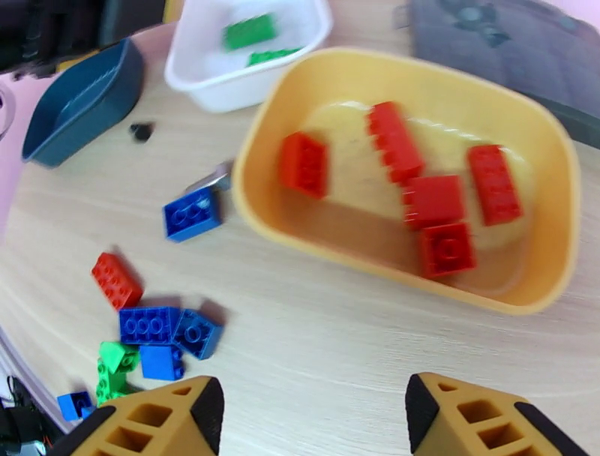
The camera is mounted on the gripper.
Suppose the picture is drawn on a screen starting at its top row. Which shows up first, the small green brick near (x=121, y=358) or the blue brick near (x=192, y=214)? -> the blue brick
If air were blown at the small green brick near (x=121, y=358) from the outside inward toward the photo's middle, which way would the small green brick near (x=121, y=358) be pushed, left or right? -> right
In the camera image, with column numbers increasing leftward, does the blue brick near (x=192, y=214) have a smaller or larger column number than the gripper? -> larger
